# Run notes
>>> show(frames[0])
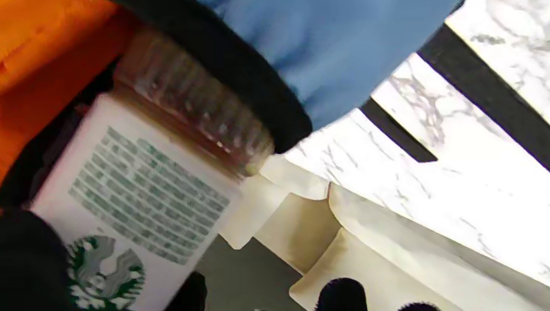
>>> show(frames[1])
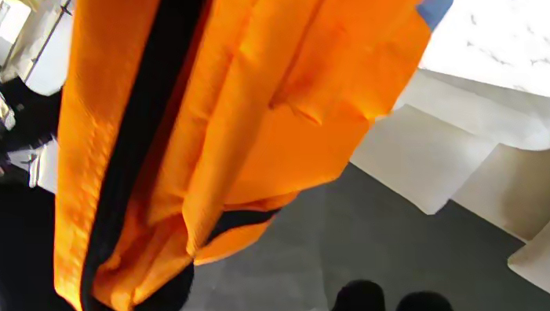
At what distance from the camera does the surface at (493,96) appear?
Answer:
0.701 meters.
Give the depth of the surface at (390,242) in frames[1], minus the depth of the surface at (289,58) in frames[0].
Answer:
0.586 meters.
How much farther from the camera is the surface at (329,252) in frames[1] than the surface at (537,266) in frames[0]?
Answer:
0.360 meters.
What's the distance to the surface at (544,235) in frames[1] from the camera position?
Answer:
0.613 meters.
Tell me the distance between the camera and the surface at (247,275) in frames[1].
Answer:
0.781 meters.
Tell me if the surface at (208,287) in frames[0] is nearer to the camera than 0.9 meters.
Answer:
Yes.
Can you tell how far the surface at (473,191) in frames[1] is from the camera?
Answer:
0.692 meters.
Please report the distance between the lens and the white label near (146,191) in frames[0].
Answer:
0.099 meters.
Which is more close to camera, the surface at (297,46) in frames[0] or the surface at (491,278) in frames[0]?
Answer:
The surface at (297,46) in frames[0].
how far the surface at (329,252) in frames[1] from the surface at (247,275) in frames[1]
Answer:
0.163 meters.
